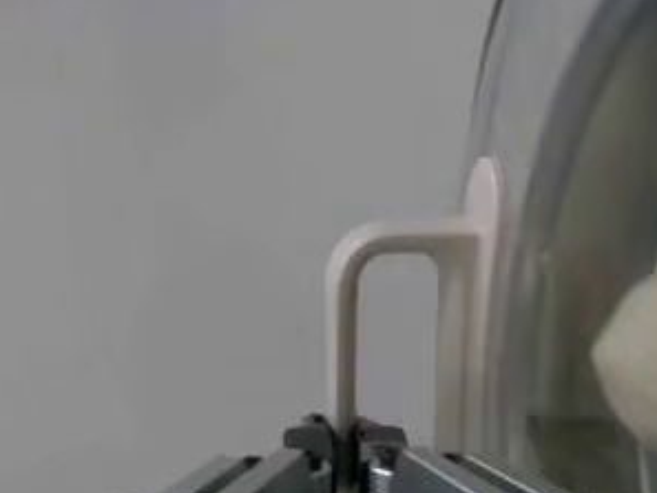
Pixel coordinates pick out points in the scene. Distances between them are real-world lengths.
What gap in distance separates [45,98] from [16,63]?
0.031m

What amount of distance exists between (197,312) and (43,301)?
11.7 centimetres

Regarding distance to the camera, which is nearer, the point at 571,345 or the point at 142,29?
the point at 571,345

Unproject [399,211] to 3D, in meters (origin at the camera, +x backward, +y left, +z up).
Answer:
(-0.552, -0.053, 0.026)

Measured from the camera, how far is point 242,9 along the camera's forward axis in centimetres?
52.2

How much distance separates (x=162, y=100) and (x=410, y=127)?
18.3 cm

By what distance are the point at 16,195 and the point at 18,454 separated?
0.203 metres

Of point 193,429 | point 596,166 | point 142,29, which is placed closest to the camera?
point 596,166

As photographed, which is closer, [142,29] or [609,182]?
[609,182]

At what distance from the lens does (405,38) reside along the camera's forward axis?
53.3 centimetres

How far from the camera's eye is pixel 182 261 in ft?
1.788

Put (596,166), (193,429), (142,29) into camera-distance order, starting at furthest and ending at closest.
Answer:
(193,429) → (142,29) → (596,166)

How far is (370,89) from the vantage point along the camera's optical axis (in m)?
0.538

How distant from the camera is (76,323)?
0.547 metres

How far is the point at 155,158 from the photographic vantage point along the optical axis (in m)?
0.533

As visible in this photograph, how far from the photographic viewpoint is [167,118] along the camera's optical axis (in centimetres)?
53.0

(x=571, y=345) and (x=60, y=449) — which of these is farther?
(x=60, y=449)

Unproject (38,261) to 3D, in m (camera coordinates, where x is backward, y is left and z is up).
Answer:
(-0.538, 0.218, -0.012)

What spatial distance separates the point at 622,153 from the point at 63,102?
38.6 centimetres

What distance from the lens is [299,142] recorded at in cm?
53.9

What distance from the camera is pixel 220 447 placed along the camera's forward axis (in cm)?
56.8

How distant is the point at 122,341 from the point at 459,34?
34.0cm

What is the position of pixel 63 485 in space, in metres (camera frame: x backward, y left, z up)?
(-0.565, 0.211, -0.190)
